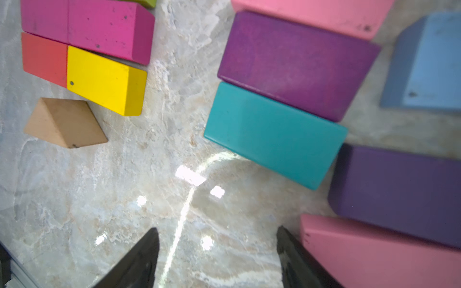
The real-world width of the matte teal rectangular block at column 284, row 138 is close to 29 millimeters.
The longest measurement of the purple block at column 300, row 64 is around 59 millimeters.
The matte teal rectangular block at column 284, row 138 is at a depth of 76 millimeters.
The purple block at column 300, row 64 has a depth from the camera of 70 millimeters.
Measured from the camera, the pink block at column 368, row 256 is 71 millimeters away.
